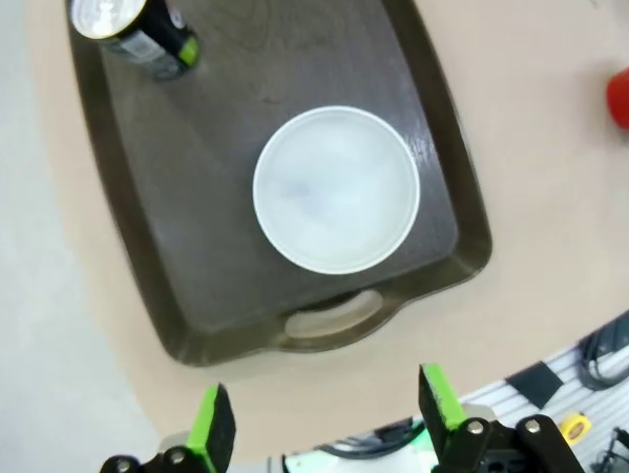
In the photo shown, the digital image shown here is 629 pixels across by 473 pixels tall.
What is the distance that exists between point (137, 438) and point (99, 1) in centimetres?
101.4

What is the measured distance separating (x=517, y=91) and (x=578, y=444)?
2.140 ft

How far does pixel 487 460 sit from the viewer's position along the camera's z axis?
0.268ft

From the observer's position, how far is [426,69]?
0.917ft

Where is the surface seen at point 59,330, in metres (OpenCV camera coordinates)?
(-0.638, 0.235, 0.785)

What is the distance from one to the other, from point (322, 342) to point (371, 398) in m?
0.094

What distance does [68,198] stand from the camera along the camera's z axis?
0.960 ft

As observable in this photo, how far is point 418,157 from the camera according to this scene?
30.3cm

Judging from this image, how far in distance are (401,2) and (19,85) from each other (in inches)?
36.19

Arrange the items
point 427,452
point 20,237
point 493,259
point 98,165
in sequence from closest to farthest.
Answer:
point 98,165 < point 493,259 < point 427,452 < point 20,237

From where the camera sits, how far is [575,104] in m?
0.303

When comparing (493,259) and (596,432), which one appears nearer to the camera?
(493,259)

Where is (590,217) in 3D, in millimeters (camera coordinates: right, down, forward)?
(283, -20, 319)

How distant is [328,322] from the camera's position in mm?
315

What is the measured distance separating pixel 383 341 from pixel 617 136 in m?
0.335

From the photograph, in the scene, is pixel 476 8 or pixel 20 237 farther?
pixel 20 237

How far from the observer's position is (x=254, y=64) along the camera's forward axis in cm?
28.7

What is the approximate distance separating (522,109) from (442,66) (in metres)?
0.086

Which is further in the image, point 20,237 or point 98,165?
point 20,237

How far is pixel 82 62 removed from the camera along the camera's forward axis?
0.263 m

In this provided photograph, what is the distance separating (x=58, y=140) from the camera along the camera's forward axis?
0.285 meters

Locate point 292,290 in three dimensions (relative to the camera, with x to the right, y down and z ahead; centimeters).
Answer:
(-1.8, 4.5, 31.3)

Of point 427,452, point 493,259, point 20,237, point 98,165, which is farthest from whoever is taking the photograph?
point 20,237
